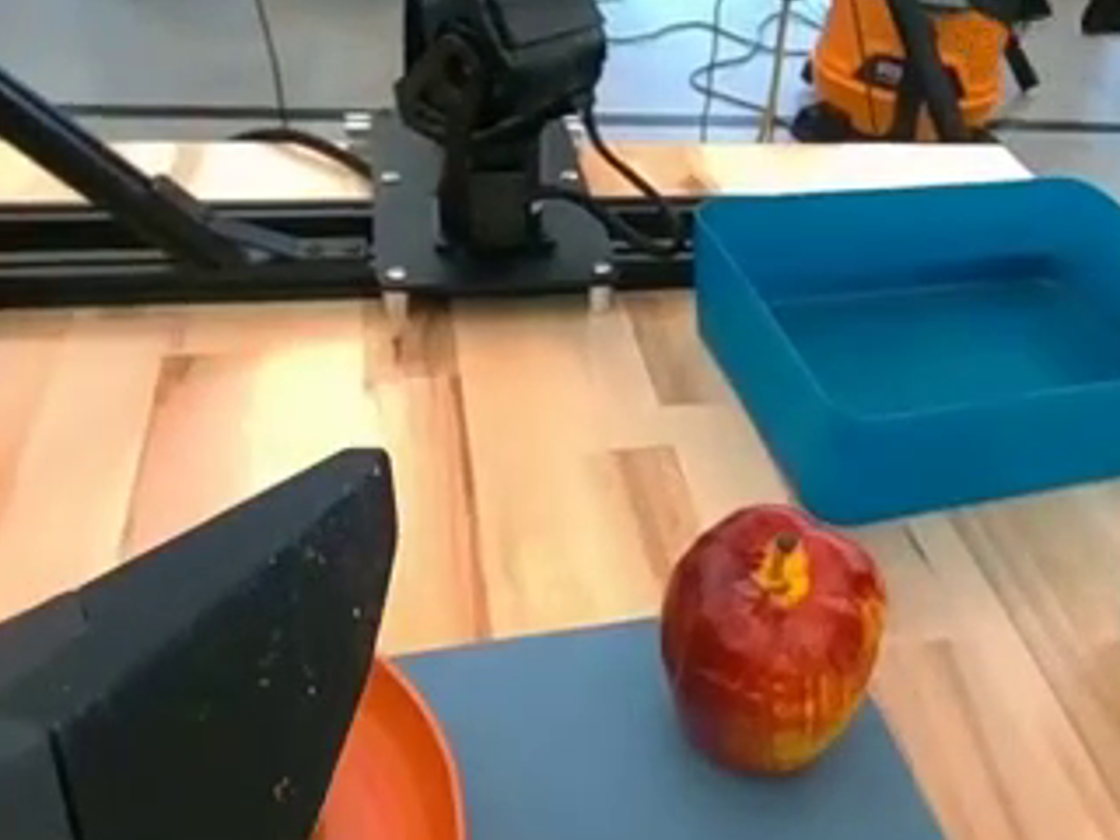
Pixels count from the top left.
To keep the red apple in the shot while discarding one half, right or left, which half goes?
left
If the robot turns its camera a little to the left, does the red apple move toward the middle of the view?
no
